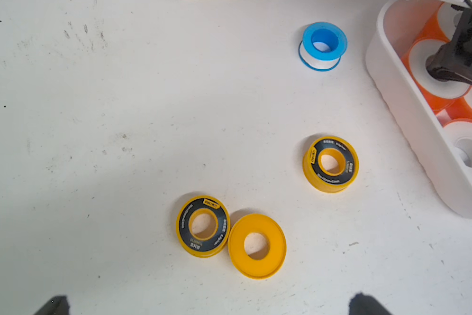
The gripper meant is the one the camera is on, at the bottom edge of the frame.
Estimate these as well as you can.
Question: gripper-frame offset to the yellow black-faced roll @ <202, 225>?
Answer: 19 mm left, 137 mm down, 187 mm forward

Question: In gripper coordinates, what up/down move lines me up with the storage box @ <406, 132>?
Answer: 72 mm down

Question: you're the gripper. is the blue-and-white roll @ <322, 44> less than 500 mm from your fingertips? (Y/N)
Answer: Y

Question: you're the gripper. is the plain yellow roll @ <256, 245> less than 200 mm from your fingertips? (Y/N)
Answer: N

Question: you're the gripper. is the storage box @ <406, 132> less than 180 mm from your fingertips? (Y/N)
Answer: N

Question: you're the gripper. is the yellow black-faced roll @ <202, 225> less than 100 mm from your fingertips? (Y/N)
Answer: N

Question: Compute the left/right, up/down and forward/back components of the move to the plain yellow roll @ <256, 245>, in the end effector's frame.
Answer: 36 mm right, 152 mm down, 176 mm forward

